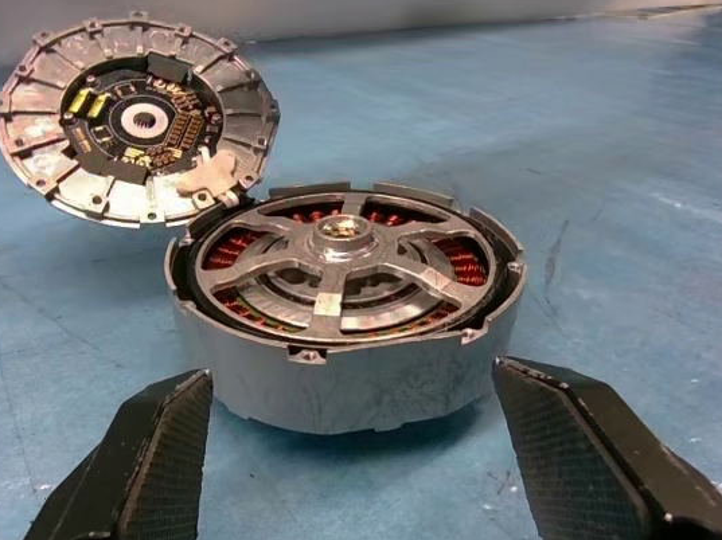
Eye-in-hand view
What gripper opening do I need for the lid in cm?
8.8 cm
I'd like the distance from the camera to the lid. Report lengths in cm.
17.9 cm
